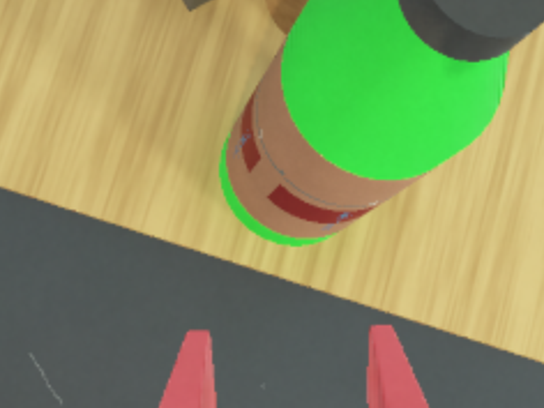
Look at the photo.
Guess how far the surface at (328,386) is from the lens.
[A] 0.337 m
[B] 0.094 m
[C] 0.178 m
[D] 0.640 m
[A]
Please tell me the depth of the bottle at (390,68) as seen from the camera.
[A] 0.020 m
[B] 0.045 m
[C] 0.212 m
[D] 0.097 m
[C]
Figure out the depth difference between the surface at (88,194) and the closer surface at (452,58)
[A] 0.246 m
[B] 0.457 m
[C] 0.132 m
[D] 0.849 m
[C]
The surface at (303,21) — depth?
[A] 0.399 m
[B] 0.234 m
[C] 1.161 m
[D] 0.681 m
[B]
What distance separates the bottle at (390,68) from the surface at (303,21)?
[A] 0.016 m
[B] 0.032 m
[B]
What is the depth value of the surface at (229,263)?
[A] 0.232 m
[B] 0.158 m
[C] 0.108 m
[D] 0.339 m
[D]
